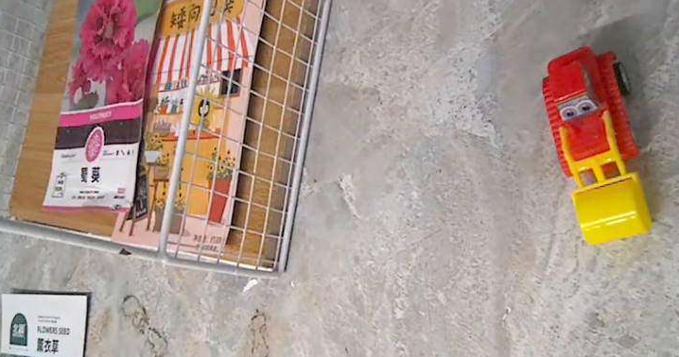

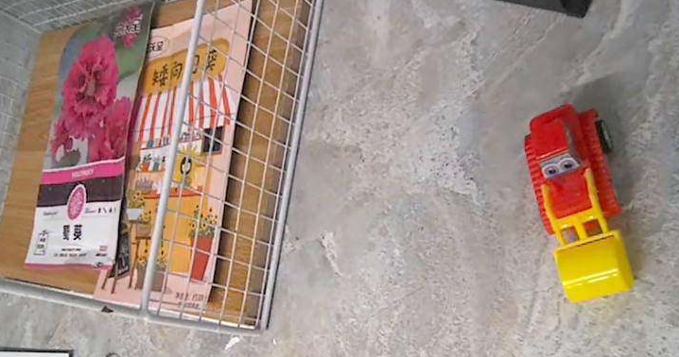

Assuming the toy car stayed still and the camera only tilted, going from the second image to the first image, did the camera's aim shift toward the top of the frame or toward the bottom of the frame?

toward the bottom of the frame

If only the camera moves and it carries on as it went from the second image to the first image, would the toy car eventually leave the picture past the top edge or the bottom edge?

the top edge

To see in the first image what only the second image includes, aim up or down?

up

